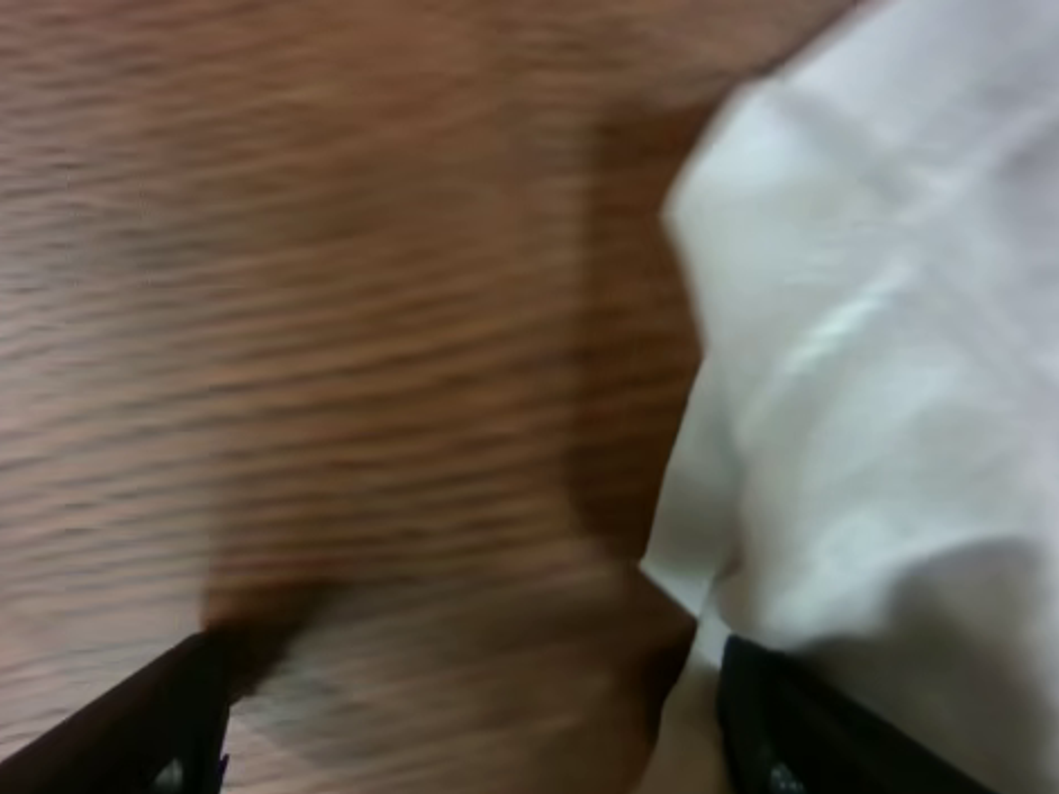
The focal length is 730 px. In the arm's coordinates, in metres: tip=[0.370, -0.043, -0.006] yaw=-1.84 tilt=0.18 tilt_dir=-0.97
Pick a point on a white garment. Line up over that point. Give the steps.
White garment: pixel (943, 203)
Spot straight below the gripper: (484, 644)
Offset right in the picture ≈ 0.054 m
Offset up in the picture ≈ 0.060 m
Picture right, in the arm's axes = (cos(yaw), sin(yaw)) = (cos(-1.84), sin(-1.84)) = (-0.266, -0.964)
Picture up, in the arm's axes = (-sin(yaw), cos(yaw)) = (0.964, -0.266)
Move = offset right * picture right + offset up * picture up = 0.054 * (-0.266, -0.964) + 0.060 * (0.964, -0.266) = (0.043, -0.068) m
Target = tip + move = (0.370, -0.043) + (0.043, -0.068) = (0.413, -0.111) m
Distance to move = sqrt(0.043^2 + (-0.068)^2) = 0.080 m
Lined up before the move (within 0.02 m)? 0.080 >= 0.02, so no
